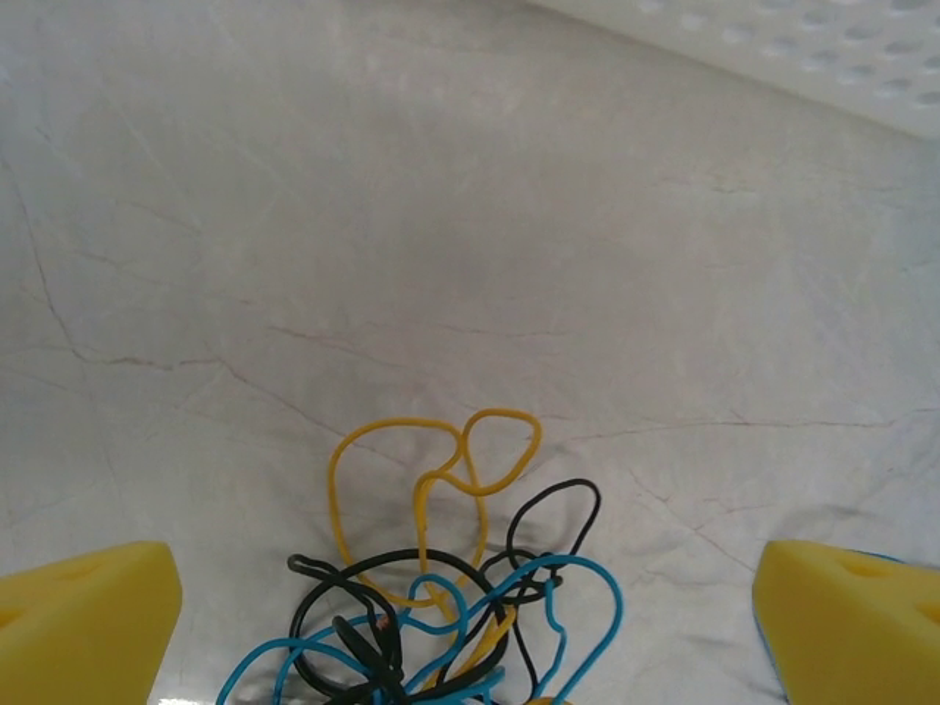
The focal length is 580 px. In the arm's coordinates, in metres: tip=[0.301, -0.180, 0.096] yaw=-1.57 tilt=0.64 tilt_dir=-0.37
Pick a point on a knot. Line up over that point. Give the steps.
Knot: pixel (419, 552)
Spot straight below the gripper: (396, 513)
Offset right in the picture ≈ 0.005 m
Offset up in the picture ≈ -0.010 m
Picture right, in the arm's axes = (cos(yaw), sin(yaw)) = (cos(-1.57), sin(-1.57)) = (0.001, -1.000)
Picture up, in the arm's axes = (-sin(yaw), cos(yaw)) = (1.000, 0.001)
Move = offset right · picture right + offset up · picture up = 0.005 · (0.001, -1.000) + (-0.010) · (1.000, 0.001) = (-0.010, -0.005) m
New position = tip + move = (0.301, -0.180) + (-0.010, -0.005) = (0.291, -0.185) m
Distance to move = √((-0.010)² + (-0.005)²) = 0.011 m
Lined up before the move (within 0.02 m)? 0.011 < 0.02, so yes
